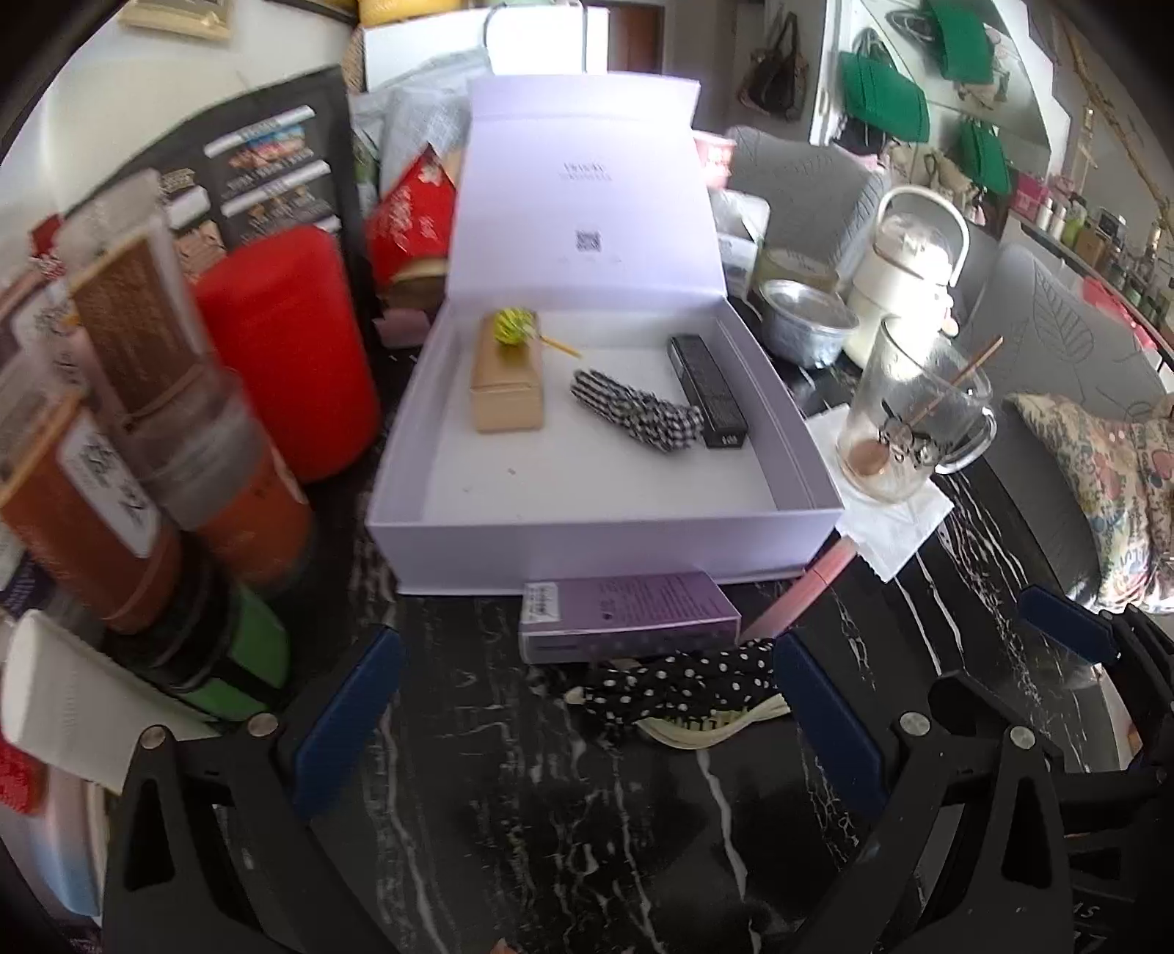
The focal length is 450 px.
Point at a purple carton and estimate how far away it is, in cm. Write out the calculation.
Location: (605, 617)
Opposite edges: (519, 623), (736, 611)
Apparent size = √((736 - 519)² + (623 - 611)²) = 217 px
Real size ≈ 9.1 cm
Depth = focal length · real size / apparent size = 450 · 9.1 / 217 = 18.9 cm
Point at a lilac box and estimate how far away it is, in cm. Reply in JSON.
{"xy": [585, 220], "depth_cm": 32.3}
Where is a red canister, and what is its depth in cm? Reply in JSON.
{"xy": [279, 312], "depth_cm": 18.1}
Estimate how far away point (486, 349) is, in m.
0.293
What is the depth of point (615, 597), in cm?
19.7
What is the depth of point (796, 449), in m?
0.237
